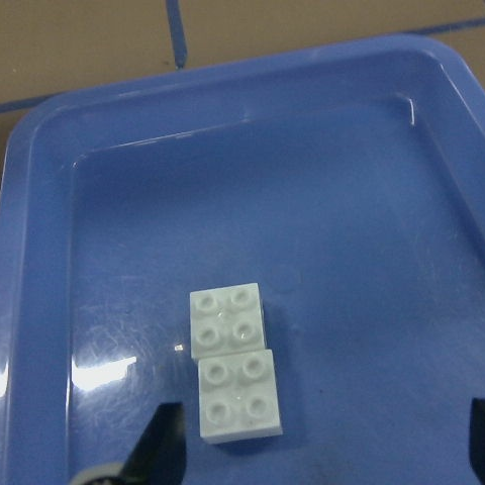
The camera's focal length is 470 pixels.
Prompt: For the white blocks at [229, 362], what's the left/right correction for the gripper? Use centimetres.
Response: Best guess: 3.7 cm left.

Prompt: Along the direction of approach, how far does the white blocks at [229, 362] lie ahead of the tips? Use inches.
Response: 1.6 in more.

